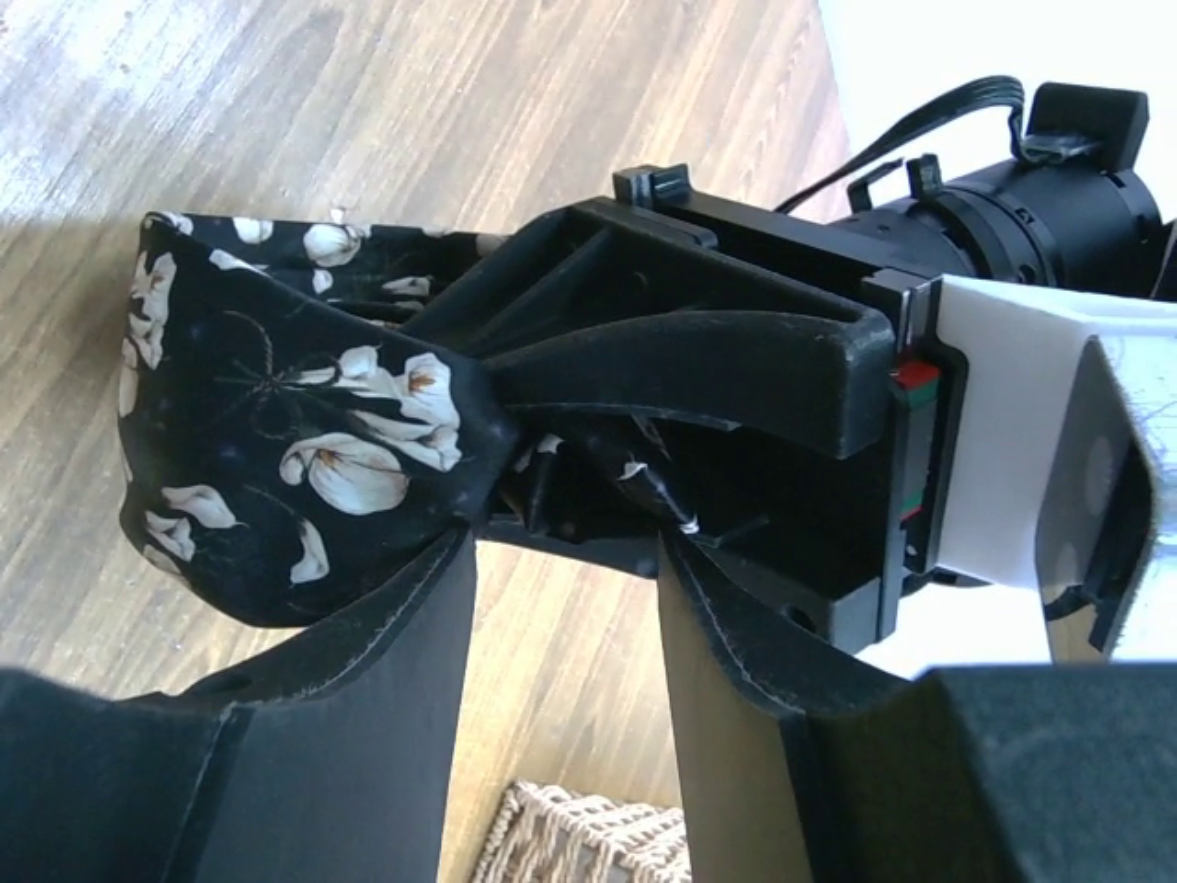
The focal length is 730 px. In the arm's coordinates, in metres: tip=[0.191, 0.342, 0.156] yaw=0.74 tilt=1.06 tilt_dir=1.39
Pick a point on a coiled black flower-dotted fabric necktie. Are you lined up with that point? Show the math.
Coiled black flower-dotted fabric necktie: pixel (341, 394)
Going straight down, the gripper lands at: (204, 430)
Error right in the image ≈ -0.032 m, after correcting for the viewing angle (in raw pixels, the point is right of the landing spot)
Error up in the image ≈ 0.035 m
Image right, in the arm's axes = (cos(yaw), sin(yaw)) = (cos(0.74), sin(0.74)) = (0.738, 0.674)
Image up, in the arm's axes = (-sin(yaw), cos(yaw)) = (-0.674, 0.738)
Move = error right × image right + error up × image up = -0.032 × (0.738, 0.674) + 0.035 × (-0.674, 0.738) = (-0.047, 0.004) m
New position = tip + move = (0.191, 0.342) + (-0.047, 0.004) = (0.144, 0.346) m
Length of the move = √((-0.047)² + 0.004²) = 0.047 m
Lined up (within 0.02 m)? 0.047 ≥ 0.02, so no
